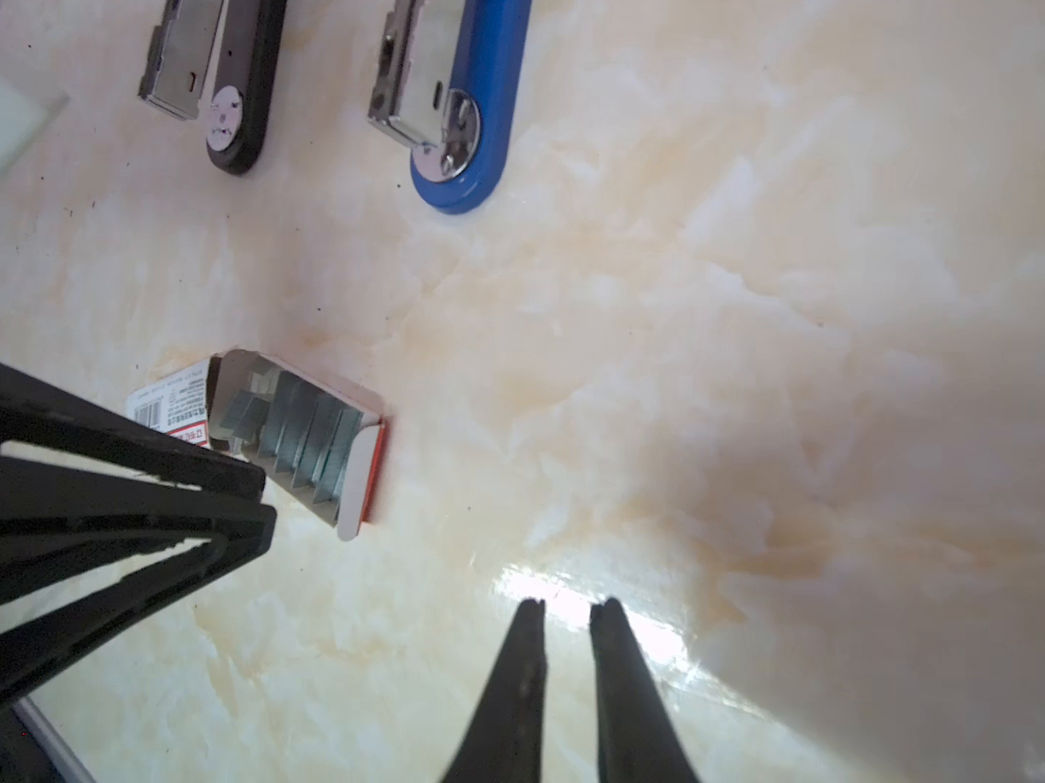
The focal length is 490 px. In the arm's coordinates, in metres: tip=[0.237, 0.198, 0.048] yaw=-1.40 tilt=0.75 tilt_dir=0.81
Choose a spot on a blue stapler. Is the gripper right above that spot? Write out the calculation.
Blue stapler: pixel (455, 23)
Where the gripper would land: (635, 565)
Offset right in the picture ≈ -0.046 m
Offset up in the picture ≈ 0.148 m
Picture right, in the arm's axes = (cos(yaw), sin(yaw)) = (cos(-1.40), sin(-1.40)) = (0.170, -0.985)
Picture up, in the arm's axes = (-sin(yaw), cos(yaw)) = (0.985, 0.170)
Move = offset right * picture right + offset up * picture up = -0.046 * (0.170, -0.985) + 0.148 * (0.985, 0.170) = (0.138, 0.070) m
New position = tip + move = (0.237, 0.198) + (0.138, 0.070) = (0.375, 0.268) m
Distance to move = sqrt(0.138^2 + 0.070^2) = 0.155 m
Lined up (within 0.02 m)? 0.155 >= 0.02, so no
